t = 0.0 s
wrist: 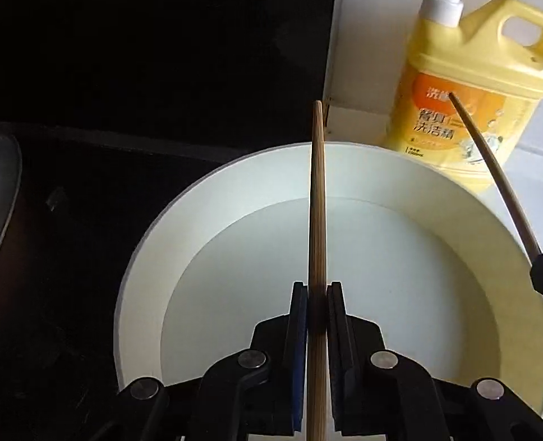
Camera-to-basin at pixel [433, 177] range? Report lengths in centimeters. approximately 25.9 centimeters
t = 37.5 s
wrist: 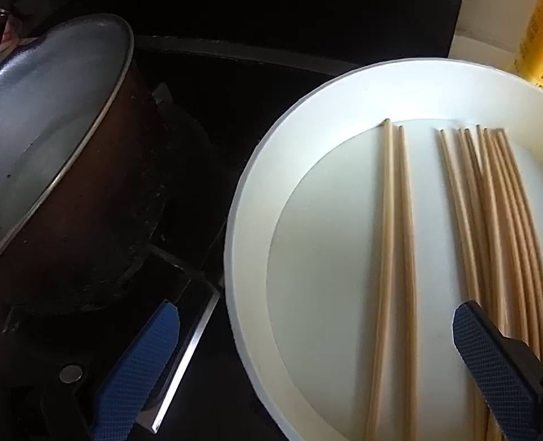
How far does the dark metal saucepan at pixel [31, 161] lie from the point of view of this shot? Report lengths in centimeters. approximately 24.6 centimeters
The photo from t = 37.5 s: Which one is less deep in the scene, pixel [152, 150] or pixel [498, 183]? pixel [152, 150]
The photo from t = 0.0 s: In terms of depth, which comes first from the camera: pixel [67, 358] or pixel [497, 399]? pixel [497, 399]
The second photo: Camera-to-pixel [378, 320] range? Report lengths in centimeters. approximately 19.2 centimeters
